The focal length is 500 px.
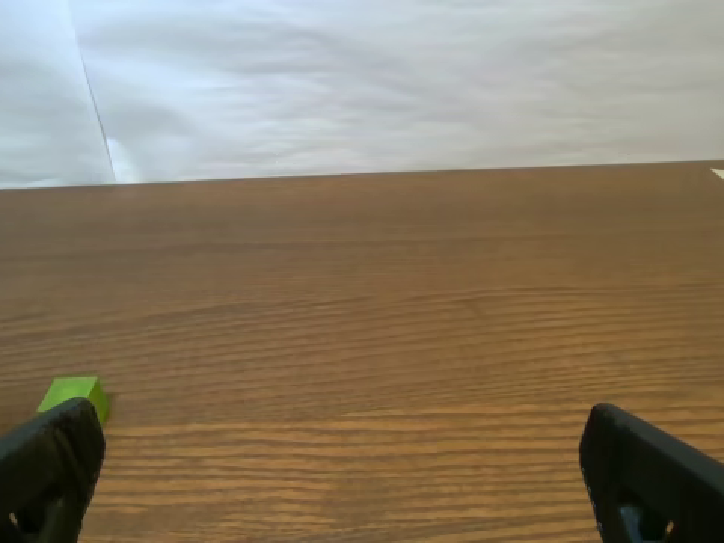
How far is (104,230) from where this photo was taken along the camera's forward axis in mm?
511

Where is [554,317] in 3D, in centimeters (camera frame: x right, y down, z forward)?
(15.1, 3.6, 39.6)

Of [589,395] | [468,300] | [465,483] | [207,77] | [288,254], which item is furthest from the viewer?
[207,77]

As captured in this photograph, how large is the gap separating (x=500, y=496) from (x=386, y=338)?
13.9 centimetres

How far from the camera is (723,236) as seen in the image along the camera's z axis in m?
0.51

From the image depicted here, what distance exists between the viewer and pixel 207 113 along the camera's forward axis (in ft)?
1.90

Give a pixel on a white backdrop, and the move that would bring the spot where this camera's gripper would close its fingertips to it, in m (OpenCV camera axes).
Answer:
(432, 76), offset (0.085, -0.259, 0.482)

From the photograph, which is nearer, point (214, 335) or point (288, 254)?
point (214, 335)

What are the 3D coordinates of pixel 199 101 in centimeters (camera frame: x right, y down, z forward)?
(-19.0, -19.9, 57.1)

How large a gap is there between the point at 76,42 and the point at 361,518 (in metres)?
0.56

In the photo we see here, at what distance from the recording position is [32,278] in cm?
43.7

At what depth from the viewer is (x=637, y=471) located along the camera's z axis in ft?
0.27

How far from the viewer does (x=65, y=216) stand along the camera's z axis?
536 millimetres

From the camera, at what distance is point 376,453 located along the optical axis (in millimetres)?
289

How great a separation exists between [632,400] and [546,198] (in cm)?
30.6

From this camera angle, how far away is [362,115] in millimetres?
600

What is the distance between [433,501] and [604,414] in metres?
0.20

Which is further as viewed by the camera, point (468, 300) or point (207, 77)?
point (207, 77)
